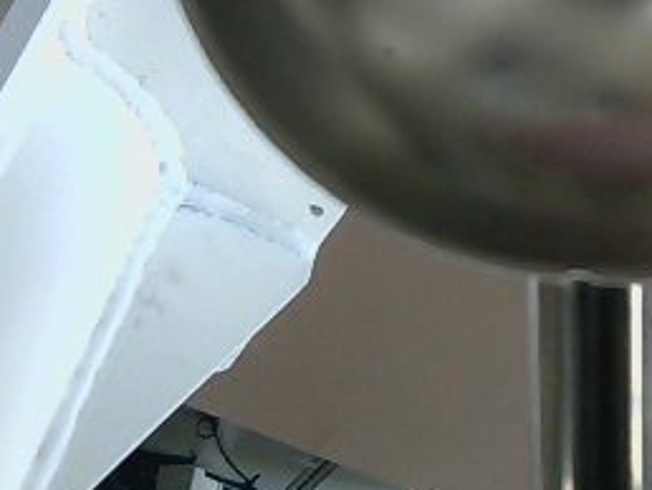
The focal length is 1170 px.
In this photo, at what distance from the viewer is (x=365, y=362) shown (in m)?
0.582

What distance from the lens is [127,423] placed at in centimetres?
43.2

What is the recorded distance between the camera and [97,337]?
1.432 feet

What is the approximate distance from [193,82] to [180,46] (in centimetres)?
1.7

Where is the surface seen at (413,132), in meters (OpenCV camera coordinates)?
(0.008, -0.011, 0.113)

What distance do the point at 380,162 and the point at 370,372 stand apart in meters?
0.479

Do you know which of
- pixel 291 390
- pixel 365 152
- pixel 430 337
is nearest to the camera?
pixel 365 152

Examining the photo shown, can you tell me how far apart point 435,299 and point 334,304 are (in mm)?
49

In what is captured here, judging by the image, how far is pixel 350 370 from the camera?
0.590 metres

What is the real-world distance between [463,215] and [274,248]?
14.80 inches

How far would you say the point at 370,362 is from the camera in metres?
0.581

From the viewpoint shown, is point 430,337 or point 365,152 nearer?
point 365,152

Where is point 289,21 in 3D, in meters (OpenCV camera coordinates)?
(-0.004, -0.022, 0.116)

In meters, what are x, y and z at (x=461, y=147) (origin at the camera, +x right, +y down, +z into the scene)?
(0.013, -0.009, 0.111)

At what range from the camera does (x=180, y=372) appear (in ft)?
1.474

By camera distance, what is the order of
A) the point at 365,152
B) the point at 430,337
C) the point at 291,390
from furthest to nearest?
the point at 291,390 → the point at 430,337 → the point at 365,152

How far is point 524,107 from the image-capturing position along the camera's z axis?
0.357 feet

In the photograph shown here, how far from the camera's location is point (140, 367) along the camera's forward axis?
1.454ft

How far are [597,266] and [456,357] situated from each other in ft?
1.513

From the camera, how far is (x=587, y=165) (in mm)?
108

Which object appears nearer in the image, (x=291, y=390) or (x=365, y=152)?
(x=365, y=152)

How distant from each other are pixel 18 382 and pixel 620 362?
321 millimetres
